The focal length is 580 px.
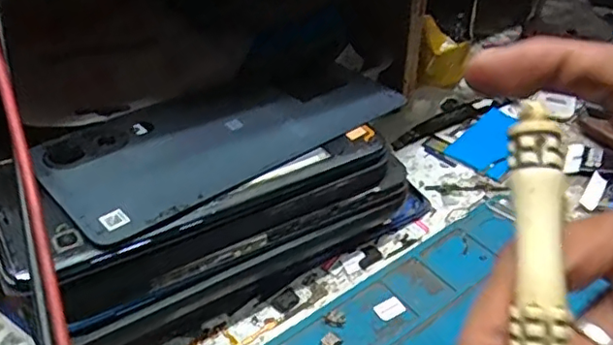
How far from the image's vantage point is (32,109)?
0.824ft

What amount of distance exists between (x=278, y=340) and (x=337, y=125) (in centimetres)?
9.7

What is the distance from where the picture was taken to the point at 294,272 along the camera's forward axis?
0.28 meters

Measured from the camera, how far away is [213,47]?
0.31 meters

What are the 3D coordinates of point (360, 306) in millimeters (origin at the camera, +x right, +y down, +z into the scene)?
(24, 61, 262)

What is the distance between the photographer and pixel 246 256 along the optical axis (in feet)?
0.78

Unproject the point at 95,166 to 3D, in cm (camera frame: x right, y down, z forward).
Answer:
(-8.3, -0.2, 22.9)

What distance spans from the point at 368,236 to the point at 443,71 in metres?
0.15

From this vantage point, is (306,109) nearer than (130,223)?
No

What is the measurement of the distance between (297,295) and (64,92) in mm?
141

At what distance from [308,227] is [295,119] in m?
0.05

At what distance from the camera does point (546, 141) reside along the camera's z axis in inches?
5.63

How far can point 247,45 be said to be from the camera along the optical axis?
316 millimetres

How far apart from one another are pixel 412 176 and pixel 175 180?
0.522 ft

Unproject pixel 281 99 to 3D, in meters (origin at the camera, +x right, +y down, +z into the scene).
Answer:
(-0.012, -0.035, 0.277)

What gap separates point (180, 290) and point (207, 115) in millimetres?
80

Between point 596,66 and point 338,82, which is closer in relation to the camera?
point 596,66

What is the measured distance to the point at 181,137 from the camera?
247 millimetres

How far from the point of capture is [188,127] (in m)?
0.25

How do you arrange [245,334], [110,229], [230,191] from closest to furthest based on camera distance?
[110,229]
[230,191]
[245,334]

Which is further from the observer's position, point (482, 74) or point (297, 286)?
point (297, 286)

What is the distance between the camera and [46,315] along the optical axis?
6.00 inches

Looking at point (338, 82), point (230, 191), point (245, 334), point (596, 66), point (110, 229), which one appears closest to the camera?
point (596, 66)
